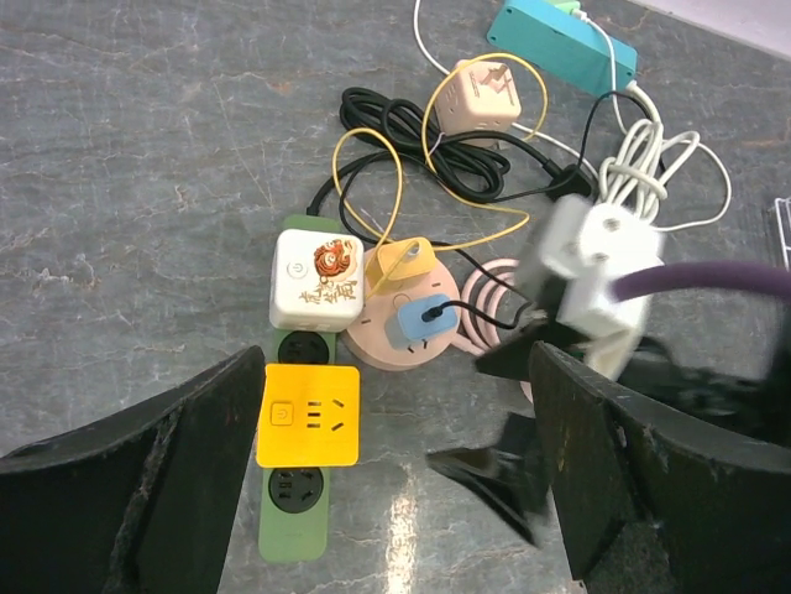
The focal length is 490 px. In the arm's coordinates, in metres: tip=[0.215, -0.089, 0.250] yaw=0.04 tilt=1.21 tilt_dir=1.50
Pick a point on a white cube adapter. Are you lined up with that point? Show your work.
White cube adapter: at (315, 279)
Where the gripper would land if lowered straight down: (329, 406)
Error right in the image ≈ -0.012 m
Error up in the image ≈ 0.079 m
Image right, in the arm's axes = (cos(yaw), sin(yaw)) = (cos(0.04), sin(0.04)) = (0.999, 0.040)
Image up, in the arm's axes = (-sin(yaw), cos(yaw)) = (-0.040, 0.999)
Move = error right × image right + error up × image up = -0.012 × (0.999, 0.040) + 0.079 × (-0.040, 0.999) = (-0.015, 0.078) m
Goal = tip + move = (0.215, -0.089) + (-0.015, 0.078) = (0.200, -0.011) m
Length of the move = √((-0.015)² + 0.078²) = 0.079 m
Lined up (within 0.02 m)? 0.079 ≥ 0.02, so no
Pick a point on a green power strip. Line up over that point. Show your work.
Green power strip: at (294, 526)
Where the gripper would land if lowered straight down: (329, 406)
Error right in the image ≈ -0.012 m
Error up in the image ≈ -0.074 m
Image right, in the arm's axes = (cos(yaw), sin(yaw)) = (cos(0.04), sin(0.04)) = (0.999, 0.040)
Image up, in the arm's axes = (-sin(yaw), cos(yaw)) = (-0.040, 0.999)
Move = error right × image right + error up × image up = -0.012 × (0.999, 0.040) + (-0.074) × (-0.040, 0.999) = (-0.009, -0.074) m
Goal = tip + move = (0.215, -0.089) + (-0.009, -0.074) = (0.206, -0.163) m
Length of the move = √((-0.009)² + (-0.074)²) = 0.075 m
Lined up to begin with (within 0.02 m)? 0.075 ≥ 0.02, so no
